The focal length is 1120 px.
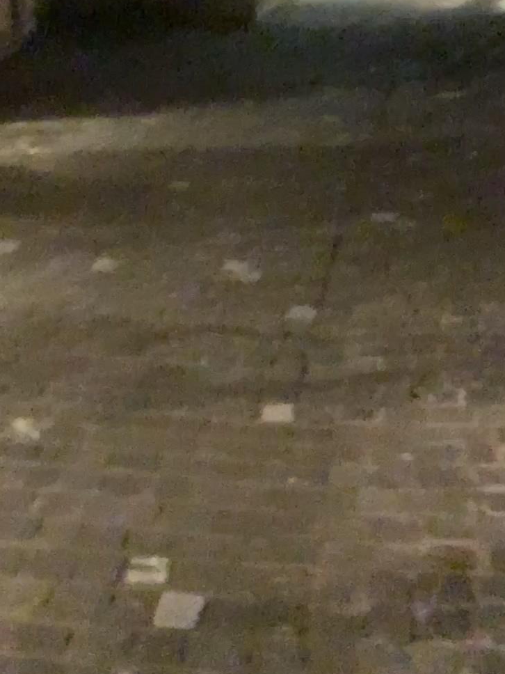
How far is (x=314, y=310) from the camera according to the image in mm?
3661

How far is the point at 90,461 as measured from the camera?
108 inches

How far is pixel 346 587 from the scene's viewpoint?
227 cm

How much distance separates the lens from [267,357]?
3.33 meters

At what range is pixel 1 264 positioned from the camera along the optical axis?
4.04 m

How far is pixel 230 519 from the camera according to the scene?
99.0 inches

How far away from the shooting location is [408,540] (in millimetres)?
2412

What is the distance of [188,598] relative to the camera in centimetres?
225

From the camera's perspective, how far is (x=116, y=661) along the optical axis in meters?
2.08
